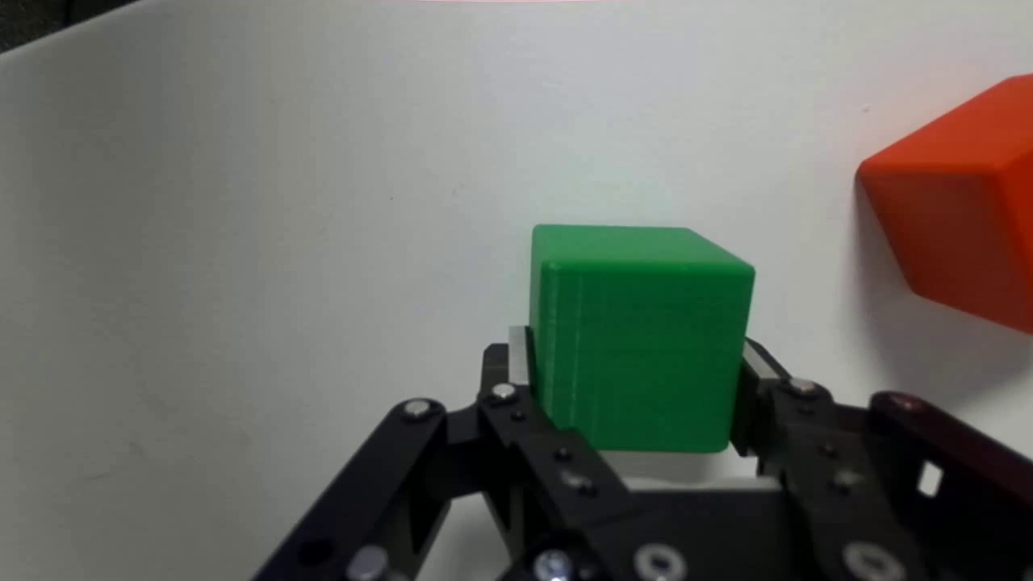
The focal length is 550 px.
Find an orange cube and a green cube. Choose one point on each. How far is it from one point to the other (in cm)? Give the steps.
Orange cube: pixel (948, 180), depth ≈ 13.5 cm
Green cube: pixel (640, 289), depth ≈ 13.2 cm
Gap in the image plane ≈ 8.0 cm
Depth gap = 13.5 − 13.2 = 0.3 cm
Total distance = √(gap in the image plane² + depth gap²) = √(8.0² + 0.3²) = 8.0 cm
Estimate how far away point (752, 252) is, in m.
0.177
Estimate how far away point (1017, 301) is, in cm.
13.6
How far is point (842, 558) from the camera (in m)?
0.070
